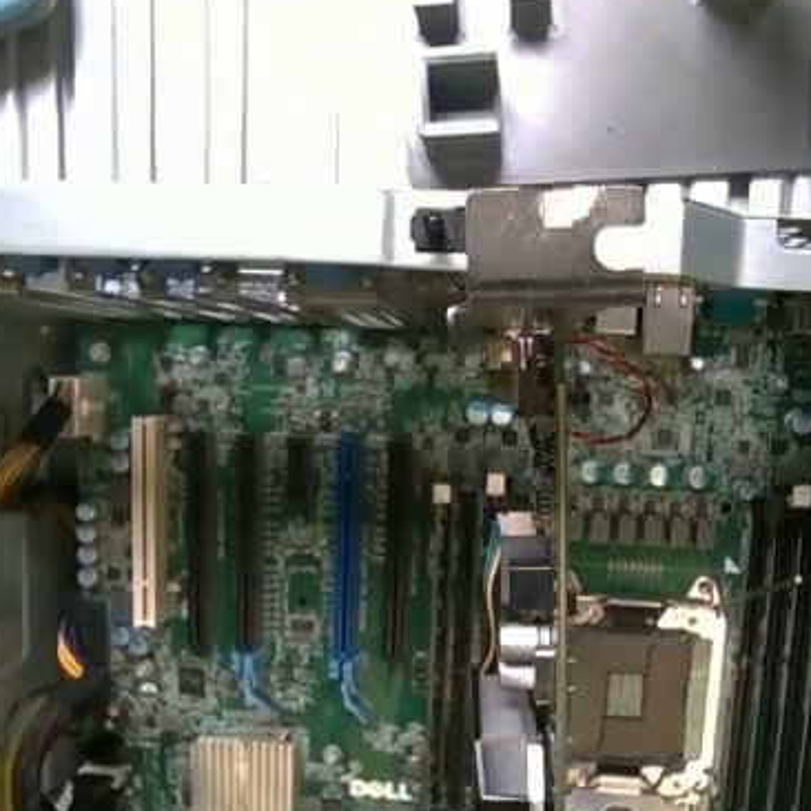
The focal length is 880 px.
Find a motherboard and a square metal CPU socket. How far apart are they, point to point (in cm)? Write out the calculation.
Motherboard: at (293, 490), depth ≈ 35.2 cm
Square metal CPU socket: at (628, 674), depth ≈ 35.4 cm
Gap across the image ≈ 15.4 cm
Depth gap = 35.4 − 35.2 = 0.2 cm
Distance = √(gap across the image² + depth gap²) = √(15.4² + 0.2²) = 15.4 cm
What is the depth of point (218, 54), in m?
0.35
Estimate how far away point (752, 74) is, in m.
0.33
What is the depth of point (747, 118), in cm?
33.6
